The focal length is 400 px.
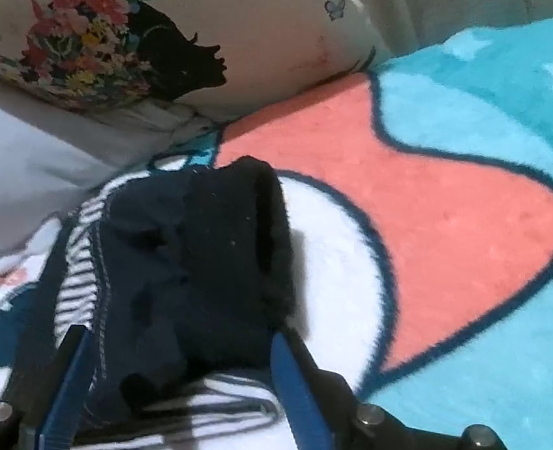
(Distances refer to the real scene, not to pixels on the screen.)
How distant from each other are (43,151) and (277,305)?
10.61 inches

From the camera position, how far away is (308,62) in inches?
12.12

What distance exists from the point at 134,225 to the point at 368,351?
0.123 metres

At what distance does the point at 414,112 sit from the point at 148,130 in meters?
0.232

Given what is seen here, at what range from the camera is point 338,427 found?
0.079 m

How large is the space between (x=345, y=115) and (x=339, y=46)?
0.070 m

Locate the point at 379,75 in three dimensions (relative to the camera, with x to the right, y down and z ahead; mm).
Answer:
(88, -118, 302)

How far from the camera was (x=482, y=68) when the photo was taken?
0.258 meters

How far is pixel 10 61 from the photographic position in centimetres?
25.4

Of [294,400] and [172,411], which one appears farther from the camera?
[172,411]

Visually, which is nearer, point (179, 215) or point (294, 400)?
point (294, 400)

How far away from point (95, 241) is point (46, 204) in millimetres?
182

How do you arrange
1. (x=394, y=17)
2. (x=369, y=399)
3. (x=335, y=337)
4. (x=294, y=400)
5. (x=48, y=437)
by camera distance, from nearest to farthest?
(x=48, y=437) → (x=294, y=400) → (x=369, y=399) → (x=335, y=337) → (x=394, y=17)

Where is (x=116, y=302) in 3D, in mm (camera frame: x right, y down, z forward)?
(-70, 35, 164)

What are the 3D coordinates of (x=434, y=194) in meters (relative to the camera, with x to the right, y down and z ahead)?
(0.087, -0.016, 0.205)

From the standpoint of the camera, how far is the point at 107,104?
1.042 ft

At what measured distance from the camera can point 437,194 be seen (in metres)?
0.204

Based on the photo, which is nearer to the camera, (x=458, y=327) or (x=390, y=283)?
(x=458, y=327)

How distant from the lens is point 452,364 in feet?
0.455

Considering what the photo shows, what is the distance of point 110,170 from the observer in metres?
0.342

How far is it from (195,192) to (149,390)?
88 millimetres

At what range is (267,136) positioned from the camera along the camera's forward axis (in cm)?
29.9

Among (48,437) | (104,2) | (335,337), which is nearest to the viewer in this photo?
(48,437)
